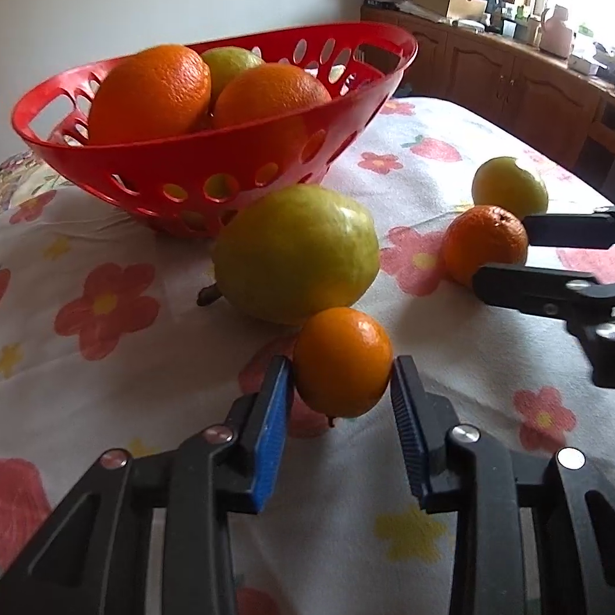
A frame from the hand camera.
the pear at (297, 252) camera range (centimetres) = 12.5
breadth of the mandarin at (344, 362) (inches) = 1.3
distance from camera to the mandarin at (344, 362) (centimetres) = 11.0
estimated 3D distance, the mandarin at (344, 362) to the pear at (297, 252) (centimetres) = 4.2
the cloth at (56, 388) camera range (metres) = 0.123
